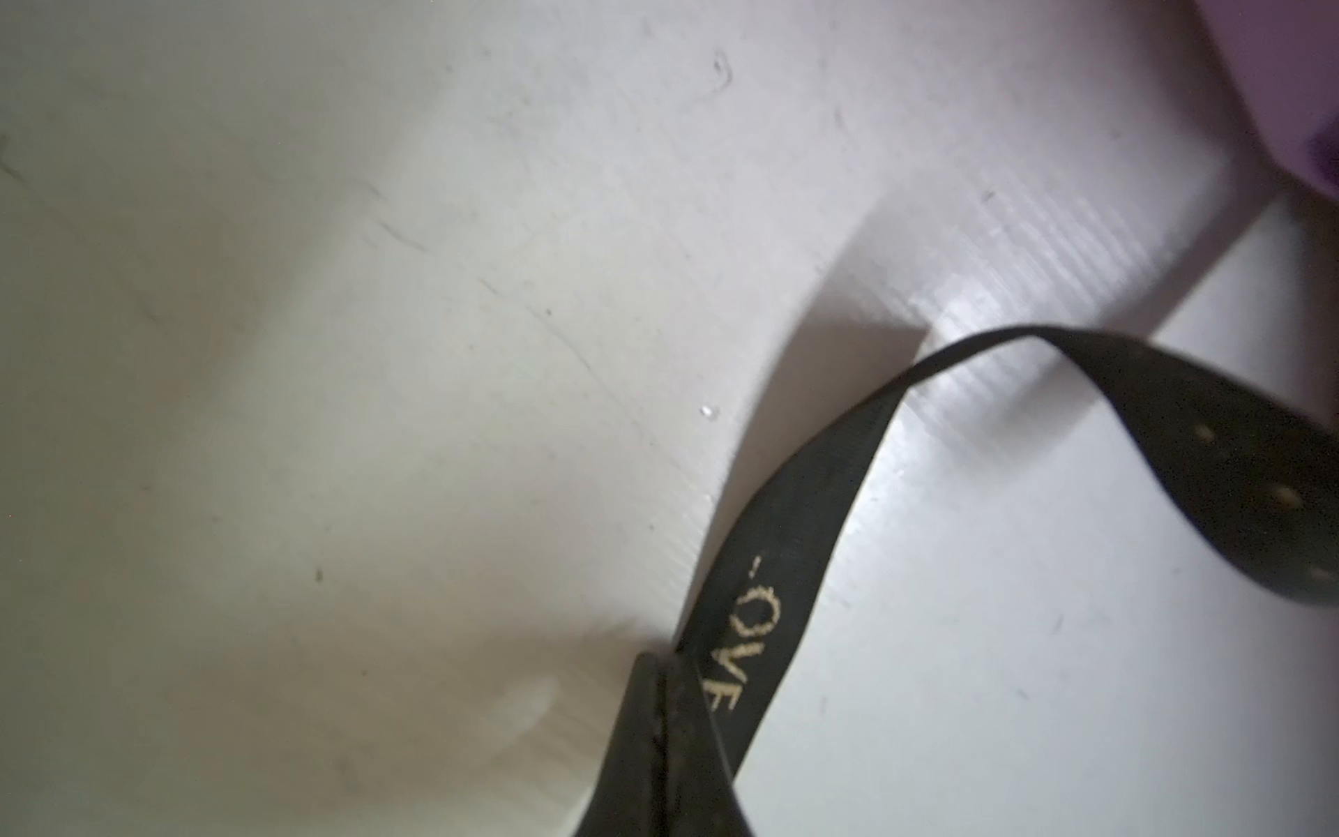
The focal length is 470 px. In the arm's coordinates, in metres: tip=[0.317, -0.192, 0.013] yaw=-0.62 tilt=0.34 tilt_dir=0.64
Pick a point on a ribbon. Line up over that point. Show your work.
Ribbon: at (797, 522)
Spot straight below the gripper: (662, 679)
Offset right in the image ≈ 0.026 m
Offset up in the image ≈ 0.032 m
Image right, in the arm's axes = (cos(yaw), sin(yaw)) = (cos(-0.62), sin(-0.62)) = (0.814, -0.581)
Image up, in the arm's axes = (-sin(yaw), cos(yaw)) = (0.581, 0.814)
Move = offset right * image right + offset up * image up = 0.026 * (0.814, -0.581) + 0.032 * (0.581, 0.814) = (0.040, 0.011) m
New position = tip + move = (0.317, -0.192) + (0.040, 0.011) = (0.357, -0.181) m
Distance to move = sqrt(0.040^2 + 0.011^2) = 0.041 m
Lined up before the move (within 0.02 m)? 0.041 >= 0.02, so no
